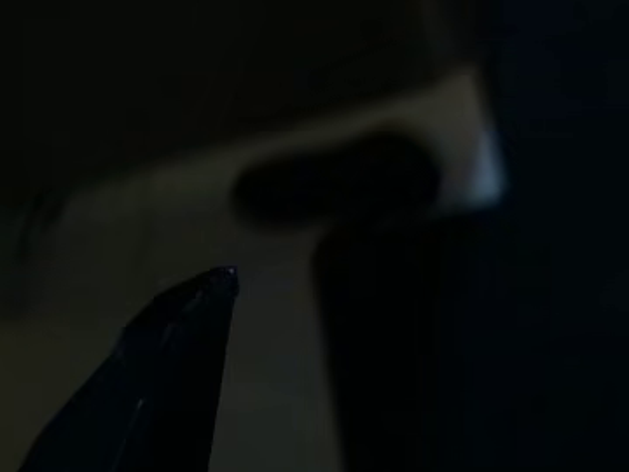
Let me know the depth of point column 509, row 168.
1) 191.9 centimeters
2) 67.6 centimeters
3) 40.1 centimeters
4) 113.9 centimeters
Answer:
2
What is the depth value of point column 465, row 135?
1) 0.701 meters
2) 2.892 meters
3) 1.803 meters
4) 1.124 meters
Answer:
1
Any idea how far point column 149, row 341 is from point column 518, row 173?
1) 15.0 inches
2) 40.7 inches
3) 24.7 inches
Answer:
3
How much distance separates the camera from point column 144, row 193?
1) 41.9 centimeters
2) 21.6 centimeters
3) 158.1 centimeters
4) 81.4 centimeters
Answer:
4
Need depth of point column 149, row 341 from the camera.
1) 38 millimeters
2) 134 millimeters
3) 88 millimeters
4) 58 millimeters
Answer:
3
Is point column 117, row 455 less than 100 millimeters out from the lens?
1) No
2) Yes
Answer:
2
